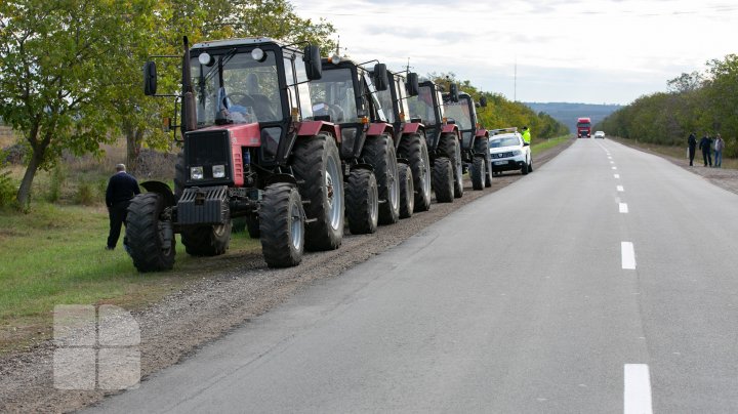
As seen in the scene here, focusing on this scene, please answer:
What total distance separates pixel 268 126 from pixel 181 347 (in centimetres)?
572

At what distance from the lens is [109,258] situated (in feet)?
48.8

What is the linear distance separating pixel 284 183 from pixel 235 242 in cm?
417

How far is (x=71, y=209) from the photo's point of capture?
79.5ft

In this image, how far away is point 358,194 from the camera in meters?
15.3

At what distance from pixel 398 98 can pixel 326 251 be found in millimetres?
7562

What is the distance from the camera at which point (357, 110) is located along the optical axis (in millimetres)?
16797

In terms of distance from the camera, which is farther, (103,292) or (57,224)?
(57,224)

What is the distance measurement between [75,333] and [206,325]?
1.13 m

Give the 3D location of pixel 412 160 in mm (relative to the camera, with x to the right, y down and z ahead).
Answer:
(901, -964, 19891)

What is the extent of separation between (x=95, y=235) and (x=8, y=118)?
11.0 feet

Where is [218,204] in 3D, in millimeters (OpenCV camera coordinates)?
(-1747, -30, 11195)

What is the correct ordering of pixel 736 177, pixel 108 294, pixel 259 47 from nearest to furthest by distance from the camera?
pixel 108 294, pixel 259 47, pixel 736 177

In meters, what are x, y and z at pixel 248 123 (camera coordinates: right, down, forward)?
(-1.58, -1.10, 12.62)

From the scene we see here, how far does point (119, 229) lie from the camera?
16.5m

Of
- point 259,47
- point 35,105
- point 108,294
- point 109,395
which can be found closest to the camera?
point 109,395

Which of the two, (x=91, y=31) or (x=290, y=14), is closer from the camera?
(x=91, y=31)

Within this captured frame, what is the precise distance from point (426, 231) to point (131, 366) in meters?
9.36

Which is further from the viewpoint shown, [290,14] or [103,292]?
[290,14]

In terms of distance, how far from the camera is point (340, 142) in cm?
1611

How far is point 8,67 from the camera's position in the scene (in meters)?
20.7

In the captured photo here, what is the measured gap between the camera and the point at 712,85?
71.7 metres

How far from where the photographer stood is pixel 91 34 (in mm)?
21516
